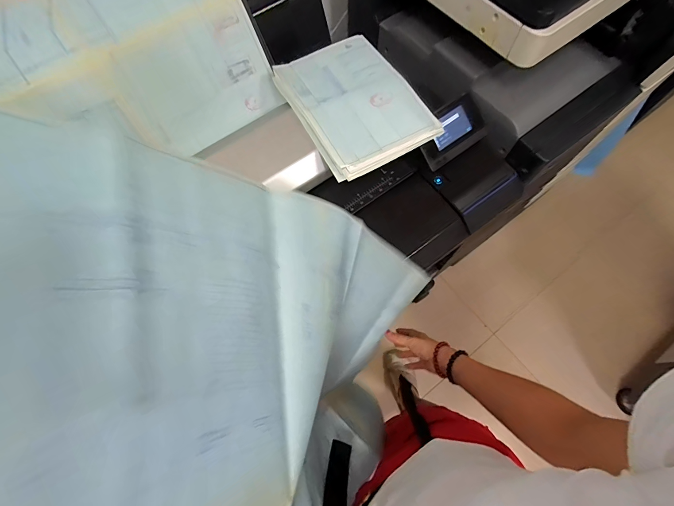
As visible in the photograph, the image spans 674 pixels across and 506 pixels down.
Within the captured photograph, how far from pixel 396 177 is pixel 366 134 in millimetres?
125

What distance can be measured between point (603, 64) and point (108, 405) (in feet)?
4.311

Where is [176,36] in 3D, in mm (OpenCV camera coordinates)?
(-311, -420, 663)

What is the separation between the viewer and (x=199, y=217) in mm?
291

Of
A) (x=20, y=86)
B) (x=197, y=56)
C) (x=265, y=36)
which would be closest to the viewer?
(x=20, y=86)

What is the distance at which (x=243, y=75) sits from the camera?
2.407 ft

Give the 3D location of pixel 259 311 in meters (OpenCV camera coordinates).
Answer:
(-0.070, 0.052, 0.307)

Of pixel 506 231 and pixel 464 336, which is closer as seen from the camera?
pixel 464 336

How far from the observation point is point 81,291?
0.637 ft

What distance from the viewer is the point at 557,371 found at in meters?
1.380

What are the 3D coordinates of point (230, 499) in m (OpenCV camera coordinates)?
(-0.075, 0.172, 0.239)

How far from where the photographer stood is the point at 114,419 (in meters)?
0.179

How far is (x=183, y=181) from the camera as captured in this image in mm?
294

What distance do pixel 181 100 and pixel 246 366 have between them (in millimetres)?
640

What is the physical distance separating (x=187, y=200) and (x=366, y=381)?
1.243 metres

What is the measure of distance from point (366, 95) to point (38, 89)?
58.1cm

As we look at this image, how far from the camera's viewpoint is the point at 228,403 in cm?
25.1

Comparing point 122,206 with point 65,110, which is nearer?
point 122,206

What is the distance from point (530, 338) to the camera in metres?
1.410

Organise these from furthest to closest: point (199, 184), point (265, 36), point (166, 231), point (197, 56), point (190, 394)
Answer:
point (265, 36), point (197, 56), point (199, 184), point (166, 231), point (190, 394)

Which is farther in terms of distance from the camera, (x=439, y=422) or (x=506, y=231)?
(x=506, y=231)

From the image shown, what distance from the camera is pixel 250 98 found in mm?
754

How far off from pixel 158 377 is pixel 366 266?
1.276 ft
